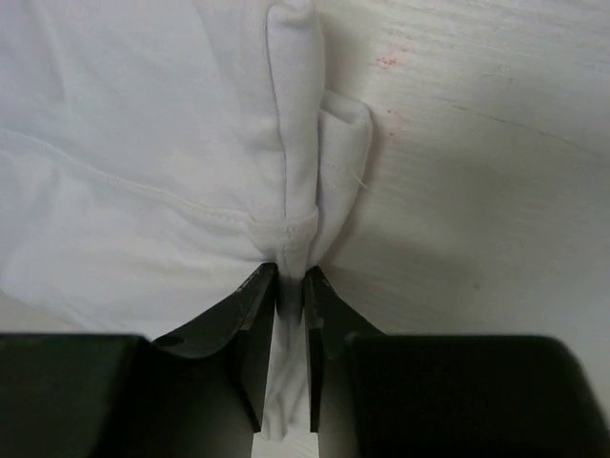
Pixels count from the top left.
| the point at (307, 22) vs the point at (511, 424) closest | The point at (511, 424) |
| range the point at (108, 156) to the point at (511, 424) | 7.1 inches |
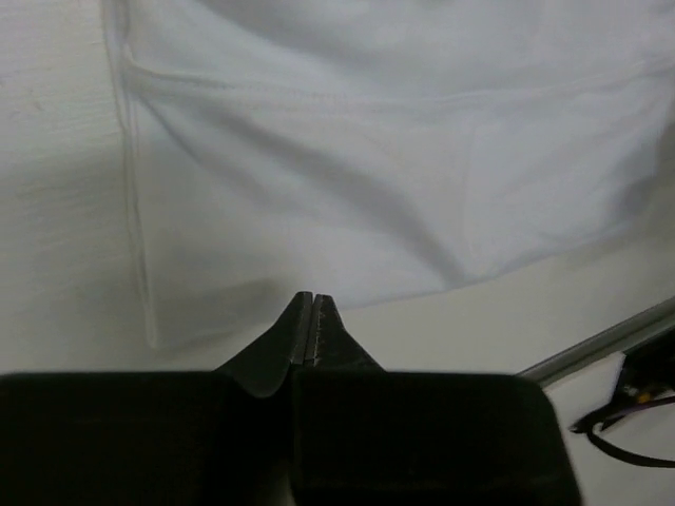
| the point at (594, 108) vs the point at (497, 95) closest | The point at (497, 95) |
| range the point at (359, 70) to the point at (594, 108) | 6.5 inches |
